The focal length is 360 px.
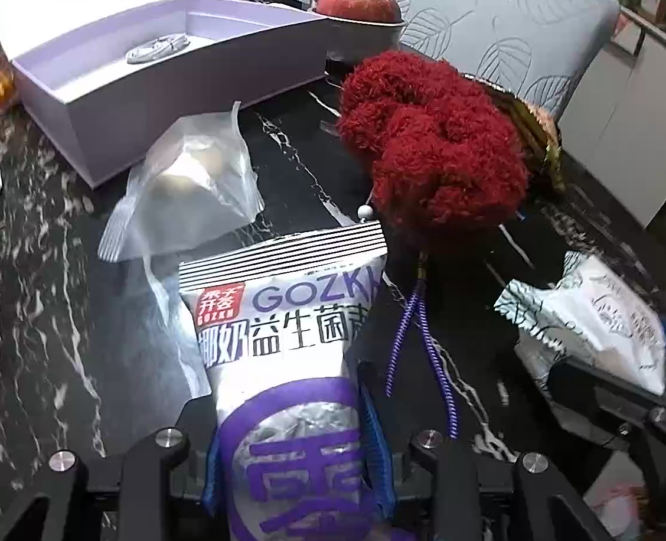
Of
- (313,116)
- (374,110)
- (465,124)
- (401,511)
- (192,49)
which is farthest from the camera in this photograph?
(313,116)

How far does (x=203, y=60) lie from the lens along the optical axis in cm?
18.9

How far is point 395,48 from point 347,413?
33.4cm

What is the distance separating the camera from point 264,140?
0.716 ft

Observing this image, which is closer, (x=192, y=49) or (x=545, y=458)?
(x=545, y=458)

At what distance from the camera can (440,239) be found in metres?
0.14

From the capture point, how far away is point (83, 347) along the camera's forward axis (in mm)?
121

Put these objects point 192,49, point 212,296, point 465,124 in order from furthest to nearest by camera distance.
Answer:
point 192,49
point 465,124
point 212,296

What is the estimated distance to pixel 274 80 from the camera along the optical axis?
0.25 m

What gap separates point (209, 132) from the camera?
16.7 centimetres

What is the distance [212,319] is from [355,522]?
63mm

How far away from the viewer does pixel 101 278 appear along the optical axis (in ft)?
0.47

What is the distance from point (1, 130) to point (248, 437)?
374mm

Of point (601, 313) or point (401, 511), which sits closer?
point (401, 511)

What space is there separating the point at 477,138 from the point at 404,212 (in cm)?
4.1

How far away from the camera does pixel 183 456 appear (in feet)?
0.23

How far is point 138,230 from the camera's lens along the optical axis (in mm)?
155

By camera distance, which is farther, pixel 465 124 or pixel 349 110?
pixel 349 110

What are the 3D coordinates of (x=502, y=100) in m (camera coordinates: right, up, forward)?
(0.107, 0.104, 0.190)

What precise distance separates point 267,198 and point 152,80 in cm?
10.0

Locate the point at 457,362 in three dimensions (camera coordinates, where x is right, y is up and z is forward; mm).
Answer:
(52, -37, 140)

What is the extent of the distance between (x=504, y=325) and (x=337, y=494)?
11.9 centimetres

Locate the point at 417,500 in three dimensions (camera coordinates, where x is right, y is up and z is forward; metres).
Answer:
(0.018, -0.046, 0.062)
